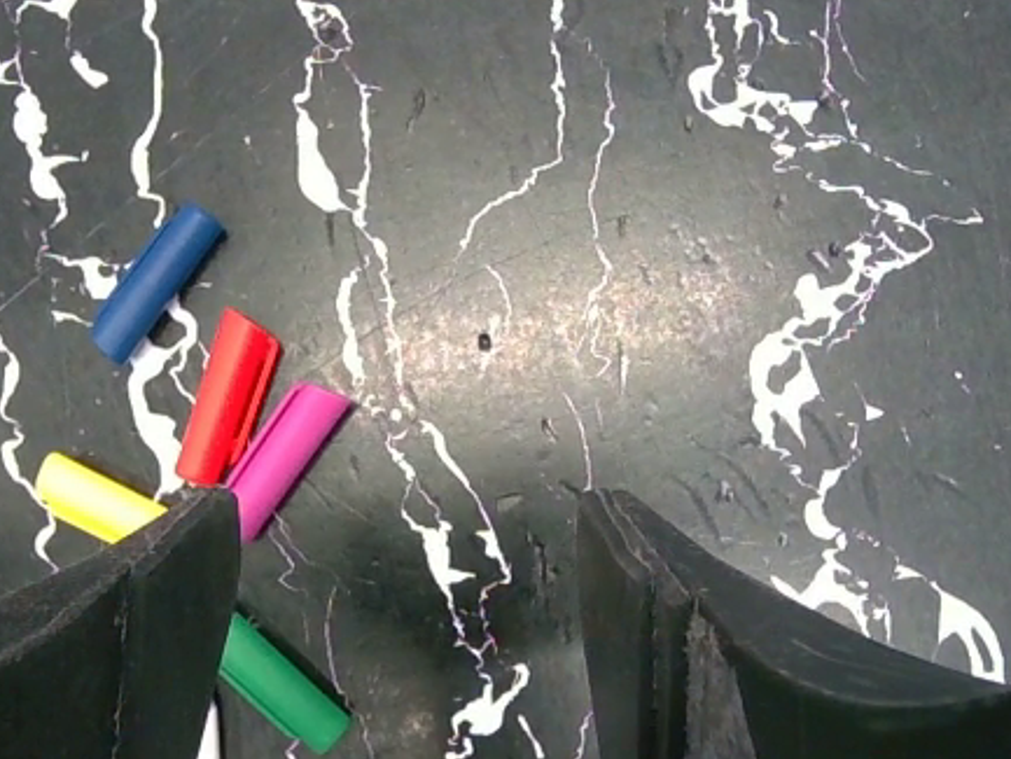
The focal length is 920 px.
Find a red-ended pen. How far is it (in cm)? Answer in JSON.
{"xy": [243, 353], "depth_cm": 21.6}
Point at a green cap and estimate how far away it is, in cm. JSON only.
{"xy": [253, 664], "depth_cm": 21.3}
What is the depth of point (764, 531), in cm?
21.8
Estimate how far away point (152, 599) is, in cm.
10.4
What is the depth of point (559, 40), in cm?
22.5
